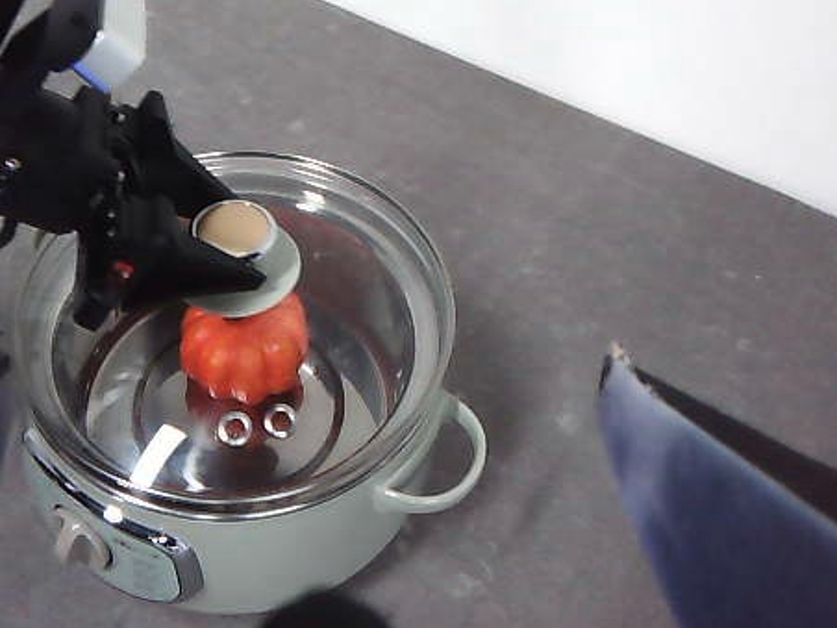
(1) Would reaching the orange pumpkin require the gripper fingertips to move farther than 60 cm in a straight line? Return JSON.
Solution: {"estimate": false}
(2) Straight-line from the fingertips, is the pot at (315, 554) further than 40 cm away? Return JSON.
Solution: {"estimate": false}
